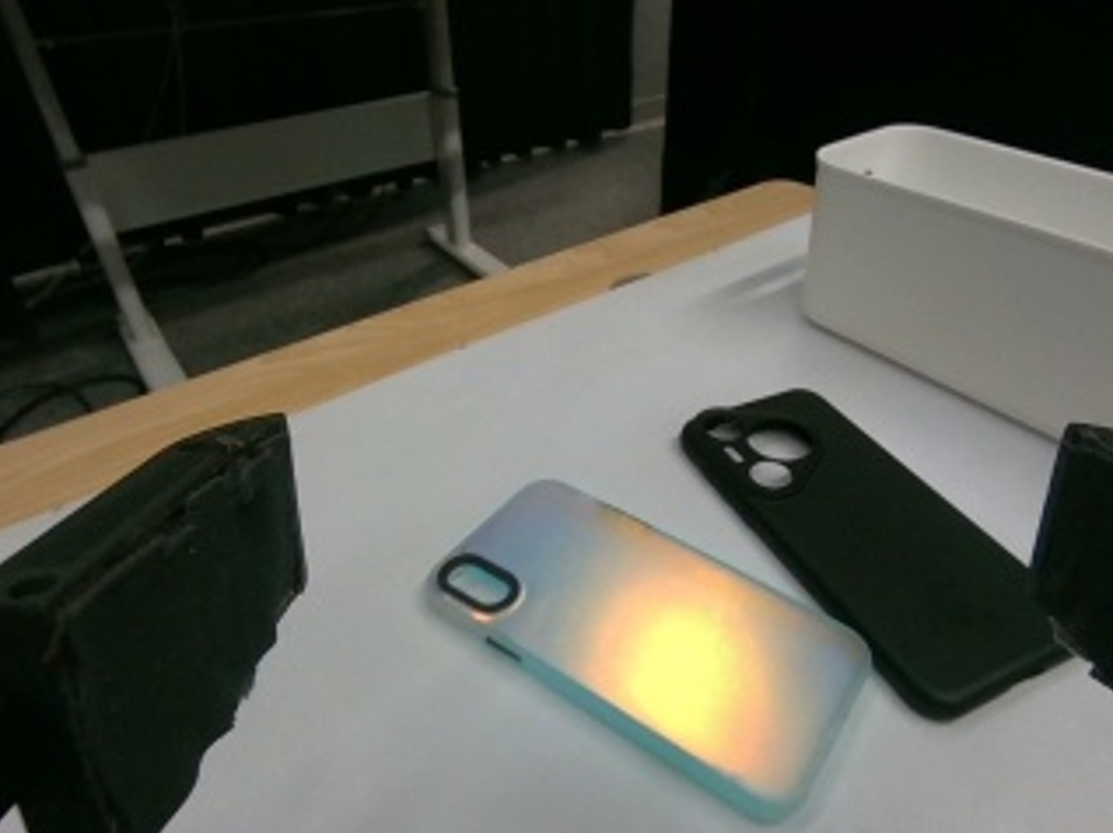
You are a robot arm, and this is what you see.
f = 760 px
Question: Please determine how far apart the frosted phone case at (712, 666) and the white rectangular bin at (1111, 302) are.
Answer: It's about 0.221 meters.

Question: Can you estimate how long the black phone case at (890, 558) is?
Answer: Somewhere around 0.158 meters.

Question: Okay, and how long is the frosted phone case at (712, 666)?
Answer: close to 0.143 meters

